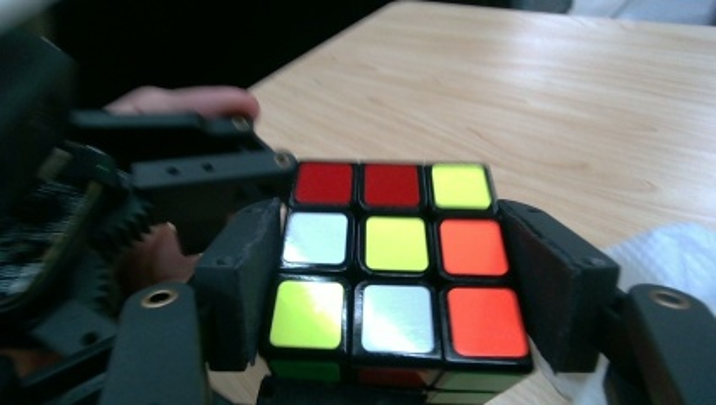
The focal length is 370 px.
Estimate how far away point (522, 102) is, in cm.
33.3
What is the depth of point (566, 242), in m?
0.073
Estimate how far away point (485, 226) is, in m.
0.089
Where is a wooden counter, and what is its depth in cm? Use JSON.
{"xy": [541, 93], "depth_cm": 33.6}
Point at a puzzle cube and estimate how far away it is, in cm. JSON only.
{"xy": [397, 253], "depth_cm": 8.5}
